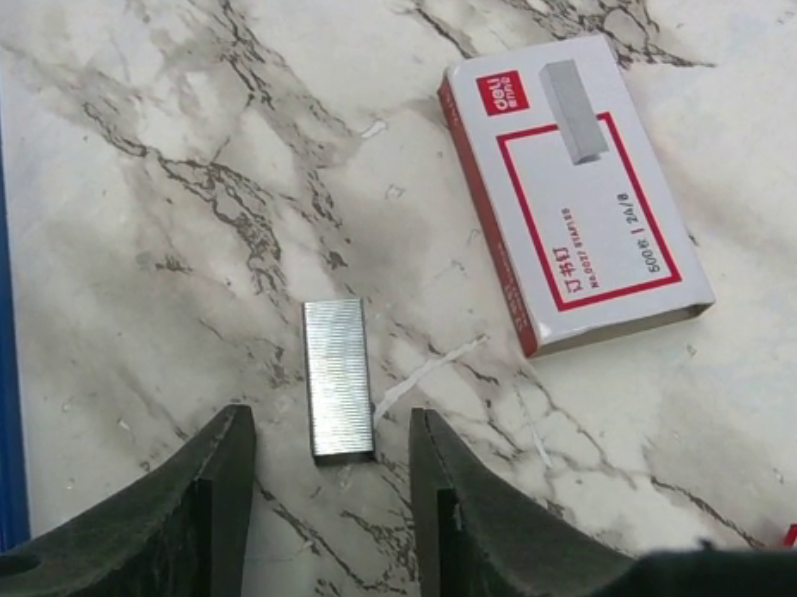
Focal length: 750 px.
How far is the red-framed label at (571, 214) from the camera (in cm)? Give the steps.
Actual size ≈ 2.7 cm
Endpoints: (529, 230), (644, 189)
Apparent size = √((644 - 529)² + (230 - 189)²) = 122 px
Distance = focal length × actual size / apparent size = 750 × 2.7 / 122 = 16.6 cm
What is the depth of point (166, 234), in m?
0.168
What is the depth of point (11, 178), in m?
0.172
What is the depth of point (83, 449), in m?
0.153
